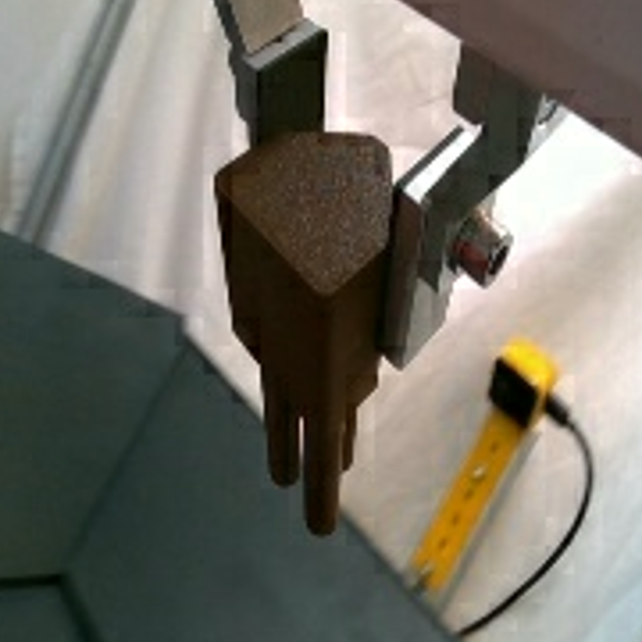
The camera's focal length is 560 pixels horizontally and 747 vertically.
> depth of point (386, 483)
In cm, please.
55.2
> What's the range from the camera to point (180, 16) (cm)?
85.6
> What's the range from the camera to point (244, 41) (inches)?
4.9
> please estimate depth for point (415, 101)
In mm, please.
666
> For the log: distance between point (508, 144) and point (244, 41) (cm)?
6.1
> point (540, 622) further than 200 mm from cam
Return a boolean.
true
